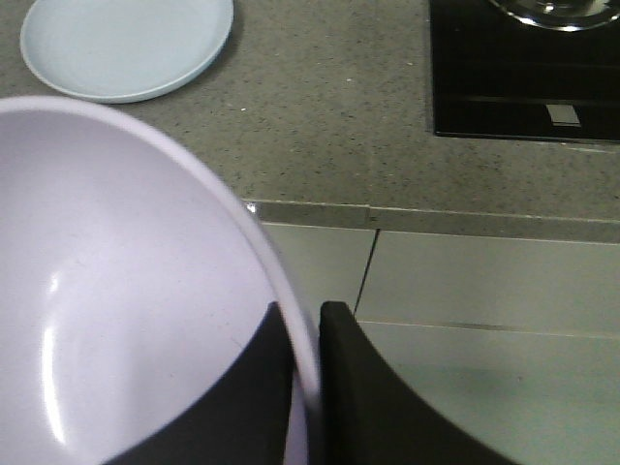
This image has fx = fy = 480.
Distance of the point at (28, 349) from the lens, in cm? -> Its depth is about 15.8 centimetres.
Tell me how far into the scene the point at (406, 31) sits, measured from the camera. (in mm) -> I'd estimate 552 millimetres.
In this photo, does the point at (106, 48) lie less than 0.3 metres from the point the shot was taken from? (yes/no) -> no
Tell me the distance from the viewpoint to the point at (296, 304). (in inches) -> I'd say 4.0 inches.
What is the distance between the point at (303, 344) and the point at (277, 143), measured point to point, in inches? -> 15.1 inches
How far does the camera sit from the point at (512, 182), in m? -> Close to 0.455 metres.
